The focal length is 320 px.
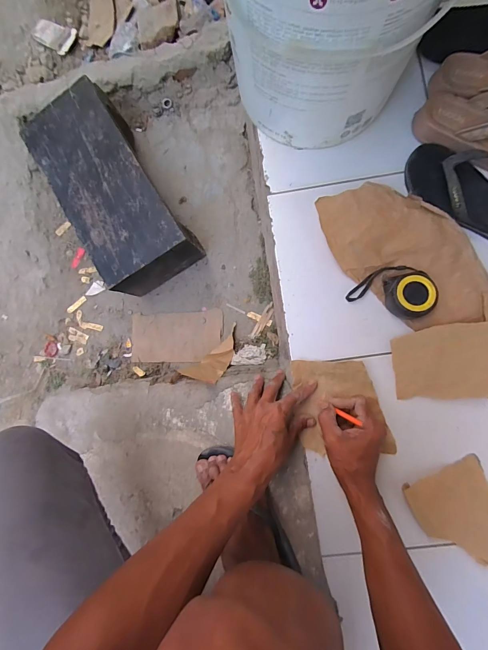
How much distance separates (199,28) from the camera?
73.4 cm

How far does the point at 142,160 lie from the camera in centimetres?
80.6

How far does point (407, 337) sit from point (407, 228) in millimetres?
175

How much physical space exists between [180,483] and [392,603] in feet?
1.28

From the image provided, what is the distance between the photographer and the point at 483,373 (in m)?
0.48

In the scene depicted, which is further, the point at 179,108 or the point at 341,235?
the point at 179,108

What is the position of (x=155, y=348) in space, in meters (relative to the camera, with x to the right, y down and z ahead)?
(-0.213, 0.057, 0.764)

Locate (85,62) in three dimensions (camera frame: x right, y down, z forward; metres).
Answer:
(-0.394, -0.655, 0.797)

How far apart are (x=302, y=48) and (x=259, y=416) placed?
472 mm

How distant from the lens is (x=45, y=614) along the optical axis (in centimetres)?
37.0

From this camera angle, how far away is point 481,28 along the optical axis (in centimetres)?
51.6

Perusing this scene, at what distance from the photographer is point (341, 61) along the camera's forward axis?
0.38m

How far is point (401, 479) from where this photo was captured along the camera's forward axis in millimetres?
502

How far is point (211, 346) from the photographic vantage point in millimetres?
740

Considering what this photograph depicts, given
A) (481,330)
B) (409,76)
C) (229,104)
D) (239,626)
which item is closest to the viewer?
(239,626)

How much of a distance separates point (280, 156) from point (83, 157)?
0.41m

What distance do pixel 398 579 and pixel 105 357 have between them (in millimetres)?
707

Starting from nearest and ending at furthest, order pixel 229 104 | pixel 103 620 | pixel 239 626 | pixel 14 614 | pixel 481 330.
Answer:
pixel 239 626 < pixel 103 620 < pixel 14 614 < pixel 481 330 < pixel 229 104

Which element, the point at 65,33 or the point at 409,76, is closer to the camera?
the point at 409,76

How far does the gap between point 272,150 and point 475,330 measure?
44.2 centimetres

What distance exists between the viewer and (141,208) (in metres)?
0.64

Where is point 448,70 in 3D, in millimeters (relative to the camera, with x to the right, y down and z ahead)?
(329, -410, 515)
